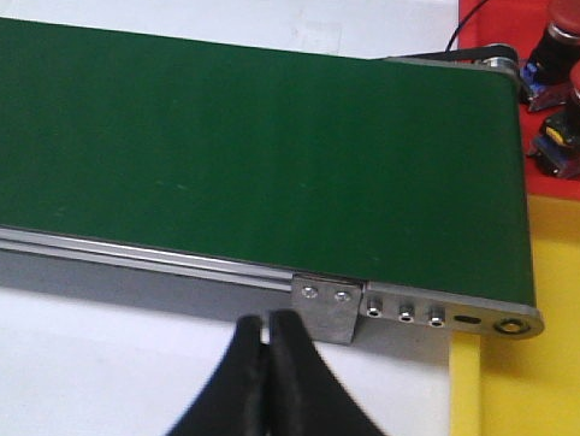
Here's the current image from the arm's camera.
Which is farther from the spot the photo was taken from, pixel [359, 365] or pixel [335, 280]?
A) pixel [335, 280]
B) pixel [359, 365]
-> B) pixel [359, 365]
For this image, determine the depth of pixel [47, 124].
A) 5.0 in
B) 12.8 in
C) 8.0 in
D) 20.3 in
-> B) 12.8 in
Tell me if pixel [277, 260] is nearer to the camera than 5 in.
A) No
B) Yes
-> A) No
